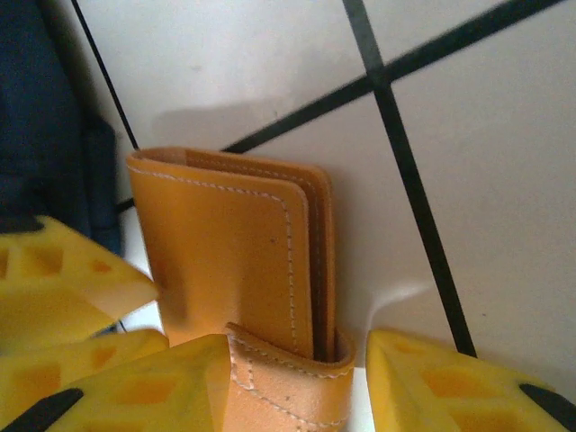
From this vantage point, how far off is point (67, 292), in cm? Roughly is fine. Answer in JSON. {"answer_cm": 10}
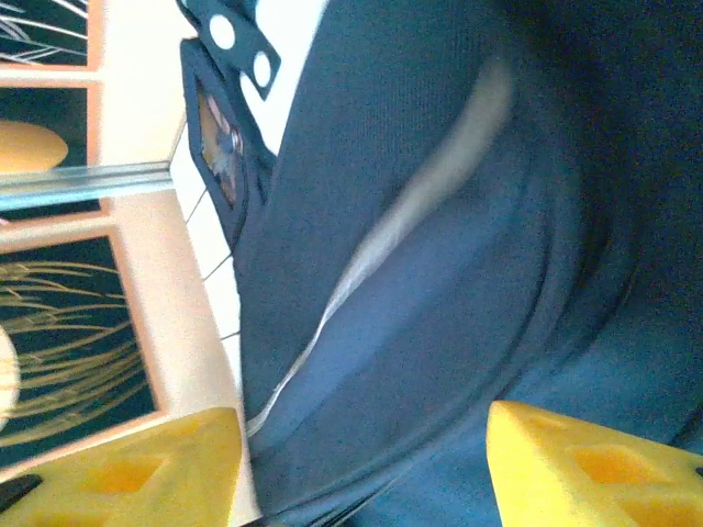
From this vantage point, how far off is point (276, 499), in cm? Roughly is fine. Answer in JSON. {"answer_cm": 20}
